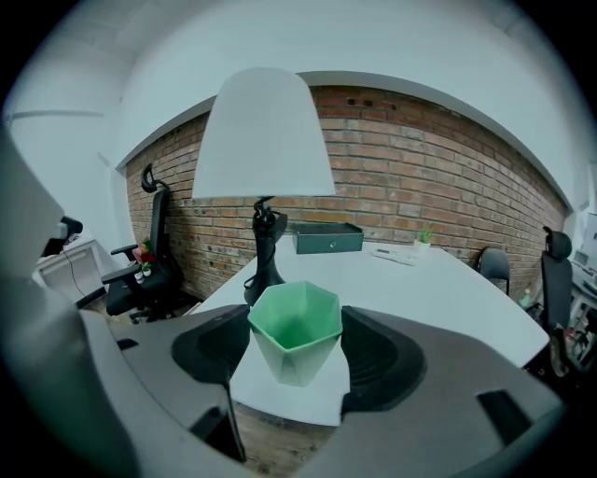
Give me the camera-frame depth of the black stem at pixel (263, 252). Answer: 24.6 centimetres
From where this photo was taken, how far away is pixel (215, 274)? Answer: 92.1 centimetres
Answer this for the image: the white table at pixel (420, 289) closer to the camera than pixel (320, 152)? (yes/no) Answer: no
